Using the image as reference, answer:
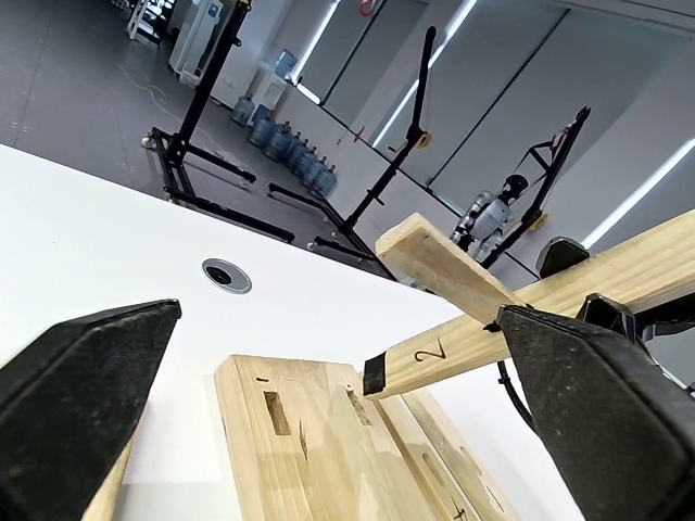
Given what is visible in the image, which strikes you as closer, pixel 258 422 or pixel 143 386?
pixel 143 386

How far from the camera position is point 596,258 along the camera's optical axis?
0.201m

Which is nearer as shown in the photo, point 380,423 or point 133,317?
point 133,317

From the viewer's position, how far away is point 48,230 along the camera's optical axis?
0.266 metres

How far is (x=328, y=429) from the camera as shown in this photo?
24.9 centimetres

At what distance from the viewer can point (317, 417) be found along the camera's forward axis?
25.1 cm

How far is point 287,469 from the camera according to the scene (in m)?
0.203

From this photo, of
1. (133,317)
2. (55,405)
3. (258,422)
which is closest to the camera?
(55,405)

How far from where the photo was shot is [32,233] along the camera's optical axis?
25.3cm

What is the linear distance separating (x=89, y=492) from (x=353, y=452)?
0.214 m

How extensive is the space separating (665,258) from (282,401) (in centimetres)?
25.0

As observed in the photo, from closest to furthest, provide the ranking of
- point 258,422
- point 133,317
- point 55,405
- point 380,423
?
point 55,405 < point 133,317 < point 258,422 < point 380,423

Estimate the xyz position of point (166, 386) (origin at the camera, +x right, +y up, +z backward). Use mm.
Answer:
(-123, -70, -226)

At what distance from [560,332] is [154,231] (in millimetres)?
382

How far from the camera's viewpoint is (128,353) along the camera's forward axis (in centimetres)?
7.3

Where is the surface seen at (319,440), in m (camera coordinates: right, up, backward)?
(-0.020, -0.112, -0.236)

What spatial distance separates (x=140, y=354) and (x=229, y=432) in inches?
6.52

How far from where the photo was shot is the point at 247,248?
0.450m

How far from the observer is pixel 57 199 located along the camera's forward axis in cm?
29.9

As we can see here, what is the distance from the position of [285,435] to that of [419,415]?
207mm

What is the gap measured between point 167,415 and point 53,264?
14.8 cm

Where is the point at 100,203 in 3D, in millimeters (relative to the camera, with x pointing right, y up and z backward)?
(-247, 81, -332)

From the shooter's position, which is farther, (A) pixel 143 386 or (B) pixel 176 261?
(B) pixel 176 261
